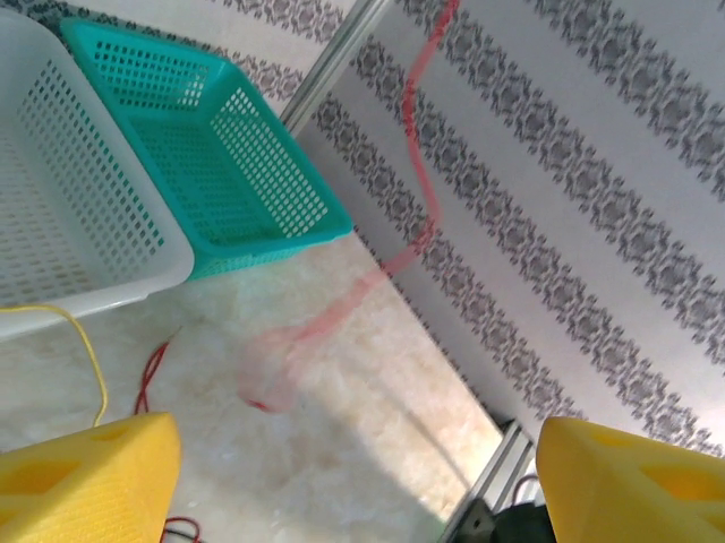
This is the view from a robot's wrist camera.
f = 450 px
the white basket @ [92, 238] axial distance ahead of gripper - 348 millimetres.
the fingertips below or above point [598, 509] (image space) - Above.
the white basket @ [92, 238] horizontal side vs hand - Left.
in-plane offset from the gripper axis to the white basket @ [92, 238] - Left by 270 millimetres; down by 91 millimetres.
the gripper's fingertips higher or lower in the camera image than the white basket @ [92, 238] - Lower.
